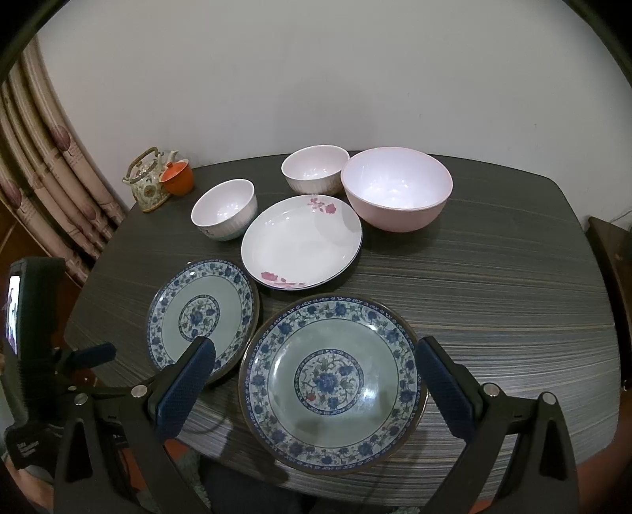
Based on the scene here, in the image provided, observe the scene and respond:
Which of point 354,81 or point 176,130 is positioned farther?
point 176,130

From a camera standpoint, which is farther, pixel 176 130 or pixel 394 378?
pixel 176 130

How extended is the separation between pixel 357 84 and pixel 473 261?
14.52 inches

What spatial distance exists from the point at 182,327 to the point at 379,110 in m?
0.51

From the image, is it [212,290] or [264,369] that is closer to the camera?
[264,369]

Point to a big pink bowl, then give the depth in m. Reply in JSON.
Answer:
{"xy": [397, 193], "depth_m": 0.350}

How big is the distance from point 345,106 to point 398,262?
328mm

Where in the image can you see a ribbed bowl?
(314,173)

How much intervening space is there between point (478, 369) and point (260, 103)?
59.0 cm

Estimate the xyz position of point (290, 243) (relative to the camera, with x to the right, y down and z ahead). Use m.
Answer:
(-0.036, -0.034, 0.353)

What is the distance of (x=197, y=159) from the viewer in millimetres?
572

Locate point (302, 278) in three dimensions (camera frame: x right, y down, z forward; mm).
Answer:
(-16, 15, 314)

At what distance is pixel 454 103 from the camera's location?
33.1 centimetres

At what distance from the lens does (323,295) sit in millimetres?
276

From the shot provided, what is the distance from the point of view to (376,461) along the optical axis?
0.16 metres

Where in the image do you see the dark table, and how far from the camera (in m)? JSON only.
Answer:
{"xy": [494, 276], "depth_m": 0.264}

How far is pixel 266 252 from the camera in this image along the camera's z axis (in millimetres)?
345

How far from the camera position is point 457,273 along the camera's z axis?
0.917 ft

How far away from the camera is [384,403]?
0.21 m

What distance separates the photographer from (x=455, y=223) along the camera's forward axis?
325 mm

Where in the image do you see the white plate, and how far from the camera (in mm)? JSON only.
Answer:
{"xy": [302, 240], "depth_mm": 352}
